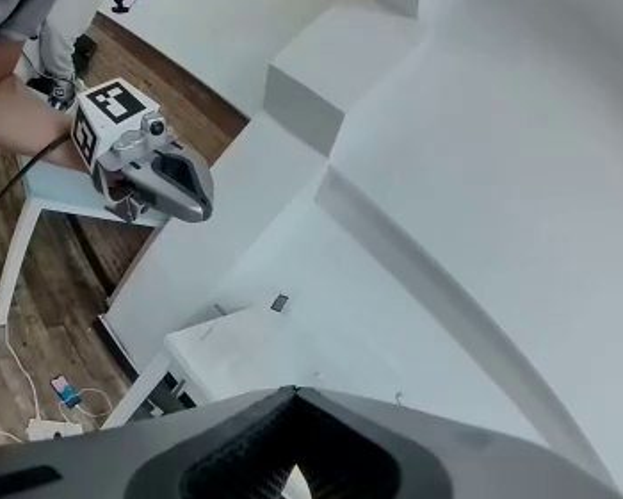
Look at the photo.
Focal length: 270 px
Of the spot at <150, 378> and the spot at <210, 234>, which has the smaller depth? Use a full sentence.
Between the spot at <150, 378> and the spot at <210, 234>, the lens is nearest to the spot at <150, 378>.
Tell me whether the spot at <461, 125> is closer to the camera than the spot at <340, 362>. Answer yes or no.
Yes
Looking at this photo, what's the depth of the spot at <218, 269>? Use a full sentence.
The spot at <218, 269> has a depth from the camera of 107.3 cm.
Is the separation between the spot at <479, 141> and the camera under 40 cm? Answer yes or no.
No
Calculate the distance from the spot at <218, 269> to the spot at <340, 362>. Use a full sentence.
The Euclidean distance from the spot at <218, 269> to the spot at <340, 362> measures 67.2 cm.
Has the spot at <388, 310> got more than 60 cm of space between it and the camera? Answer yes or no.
Yes
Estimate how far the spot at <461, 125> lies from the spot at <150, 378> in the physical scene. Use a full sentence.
Measured point to point, the spot at <150, 378> and the spot at <461, 125> are 143.4 cm apart.
